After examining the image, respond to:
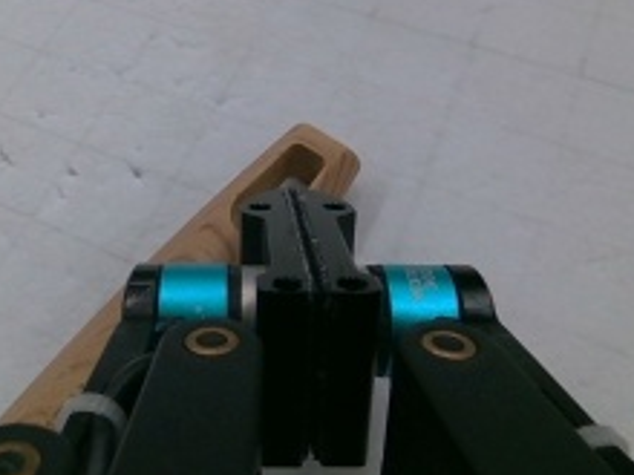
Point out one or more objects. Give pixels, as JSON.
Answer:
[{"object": "handle", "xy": [197, 254]}]

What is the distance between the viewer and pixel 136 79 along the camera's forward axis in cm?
14.2

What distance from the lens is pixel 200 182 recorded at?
0.427ft

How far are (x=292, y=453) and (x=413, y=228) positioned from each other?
0.201ft

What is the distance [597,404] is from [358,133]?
0.223 feet

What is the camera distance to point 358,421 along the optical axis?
0.08 meters

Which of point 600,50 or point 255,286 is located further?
point 600,50

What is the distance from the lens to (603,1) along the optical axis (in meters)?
0.16

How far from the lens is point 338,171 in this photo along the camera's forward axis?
0.12m

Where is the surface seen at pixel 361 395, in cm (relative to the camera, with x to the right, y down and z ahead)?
(0.5, 1.9, 7.6)

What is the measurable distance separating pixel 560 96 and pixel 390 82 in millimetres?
37

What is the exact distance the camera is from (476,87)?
144 millimetres

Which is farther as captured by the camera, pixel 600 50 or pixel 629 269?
pixel 600 50

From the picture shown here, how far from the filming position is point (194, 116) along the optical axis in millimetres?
138

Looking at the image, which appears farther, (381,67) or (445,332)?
(381,67)

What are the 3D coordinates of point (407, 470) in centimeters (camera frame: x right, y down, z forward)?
(0.9, 2.4, 6.8)

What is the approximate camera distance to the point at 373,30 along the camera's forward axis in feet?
0.49

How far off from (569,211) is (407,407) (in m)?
0.08
